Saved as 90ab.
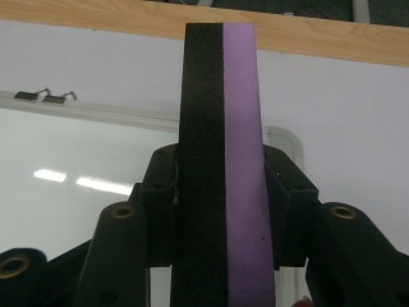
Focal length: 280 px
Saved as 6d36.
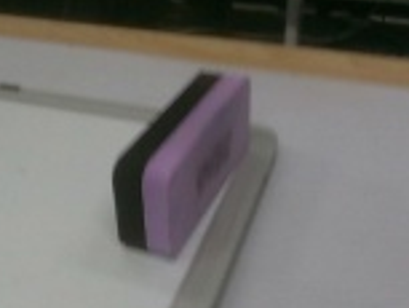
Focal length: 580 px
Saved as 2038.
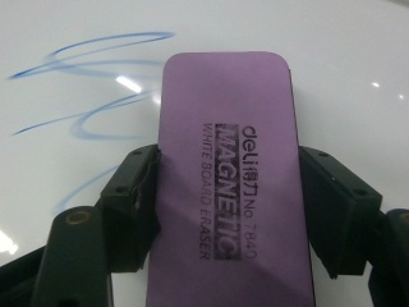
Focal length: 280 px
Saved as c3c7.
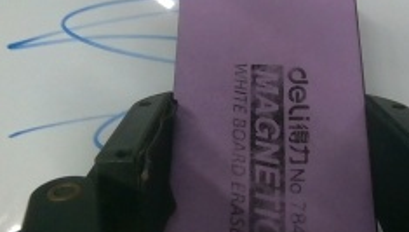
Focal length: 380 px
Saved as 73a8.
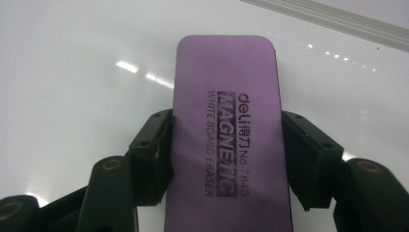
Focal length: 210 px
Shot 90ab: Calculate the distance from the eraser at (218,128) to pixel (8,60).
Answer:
0.276 m.
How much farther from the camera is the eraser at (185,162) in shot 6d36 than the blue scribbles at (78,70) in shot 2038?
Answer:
0.116 m.
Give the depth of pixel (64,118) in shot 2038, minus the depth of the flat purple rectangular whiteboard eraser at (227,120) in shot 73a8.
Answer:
0.048 m.
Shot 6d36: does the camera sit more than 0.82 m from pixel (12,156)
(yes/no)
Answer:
No.
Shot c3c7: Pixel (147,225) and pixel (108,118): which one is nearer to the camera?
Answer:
Pixel (147,225).
